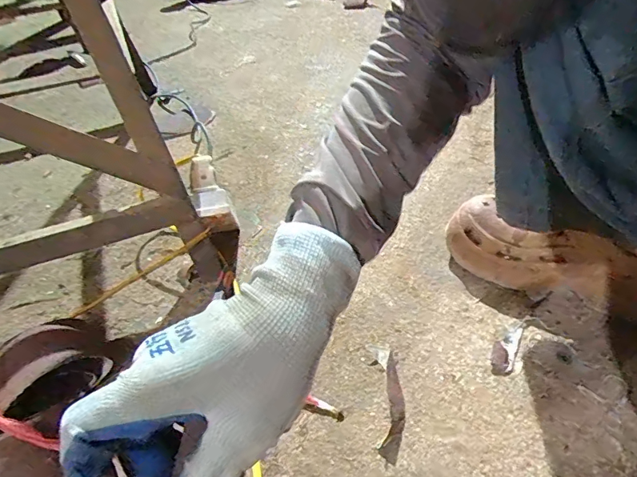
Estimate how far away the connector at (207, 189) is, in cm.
54.3
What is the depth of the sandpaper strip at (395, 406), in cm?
42.0
